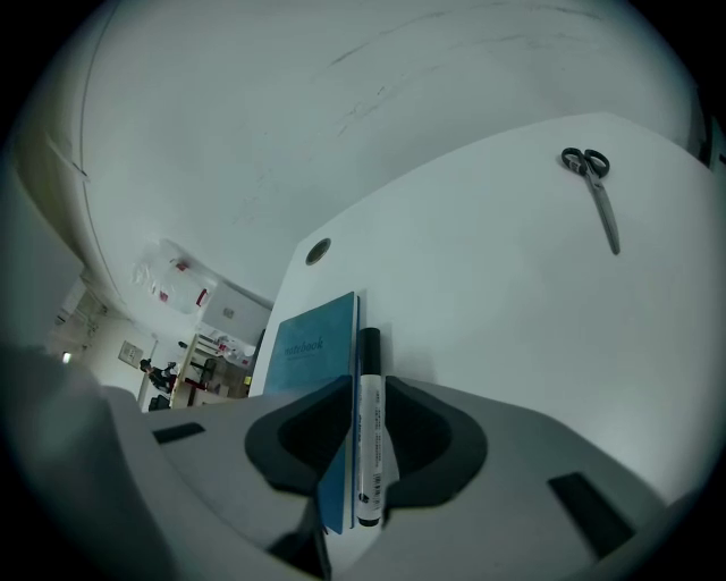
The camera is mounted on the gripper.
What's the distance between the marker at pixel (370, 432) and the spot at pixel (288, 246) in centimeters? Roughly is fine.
Straight line: 73 cm.

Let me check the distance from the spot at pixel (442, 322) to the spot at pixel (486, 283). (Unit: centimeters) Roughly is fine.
5 cm or so.

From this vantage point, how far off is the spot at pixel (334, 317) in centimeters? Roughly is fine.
That's 18 cm.

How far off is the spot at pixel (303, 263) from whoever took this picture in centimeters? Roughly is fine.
The camera is 34 cm from the spot at pixel (303, 263).

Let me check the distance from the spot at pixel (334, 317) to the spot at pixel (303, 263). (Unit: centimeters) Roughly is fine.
I'd say 20 cm.

